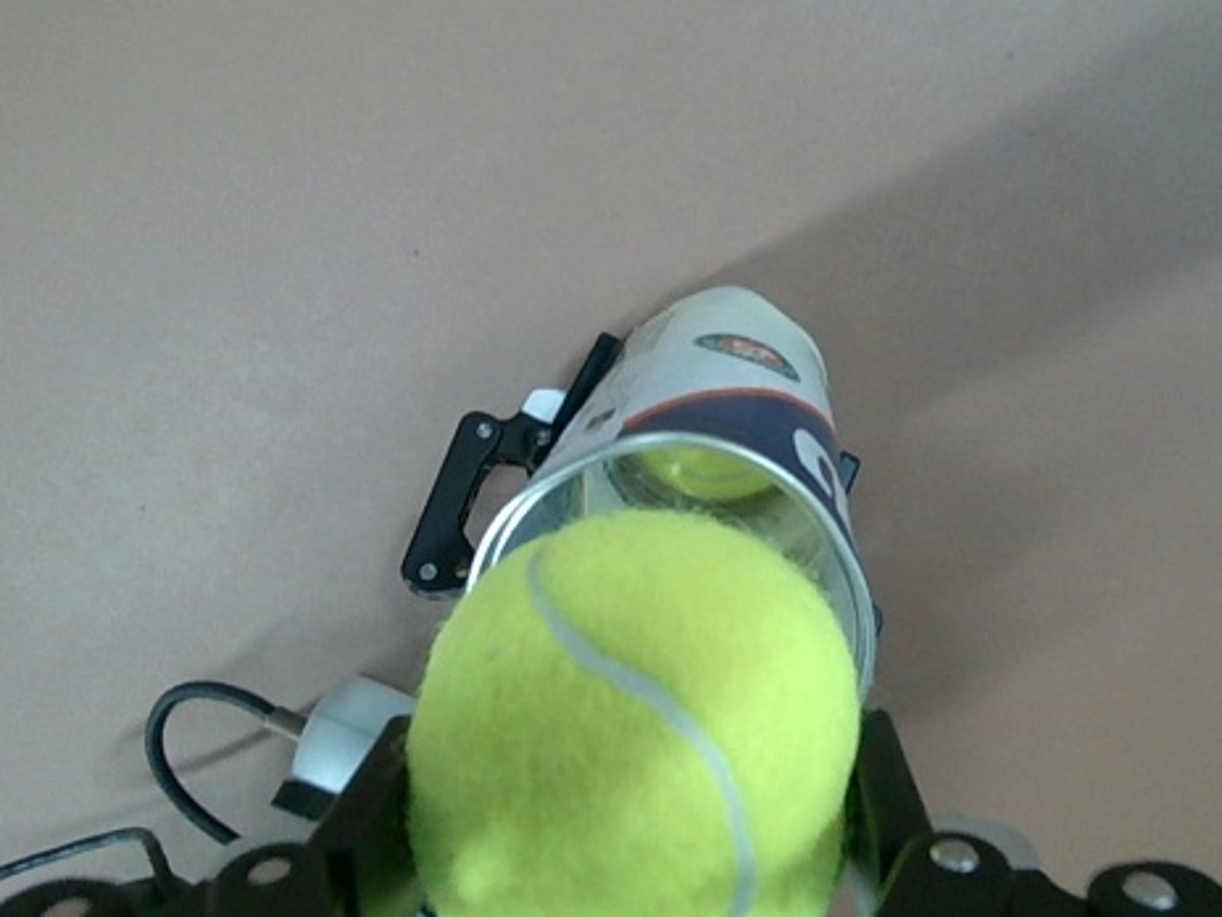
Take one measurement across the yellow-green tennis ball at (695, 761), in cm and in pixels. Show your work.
Physical size ≈ 5.7 cm
Opposite edges: (409, 761), (851, 761)
Size in pixels = 851 − 409 = 442 px
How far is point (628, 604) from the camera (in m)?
0.128
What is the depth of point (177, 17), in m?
0.365
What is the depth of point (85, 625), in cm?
42.3
